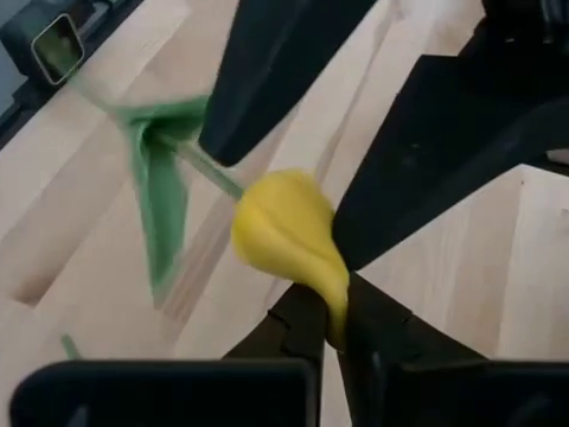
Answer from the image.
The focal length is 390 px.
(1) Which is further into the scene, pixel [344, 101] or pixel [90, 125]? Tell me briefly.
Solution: Pixel [344, 101], by depth.
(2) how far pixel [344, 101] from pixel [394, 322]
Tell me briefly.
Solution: Estimated: 338 millimetres.
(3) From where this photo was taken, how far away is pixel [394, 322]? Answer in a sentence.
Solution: It's about 70 millimetres away.
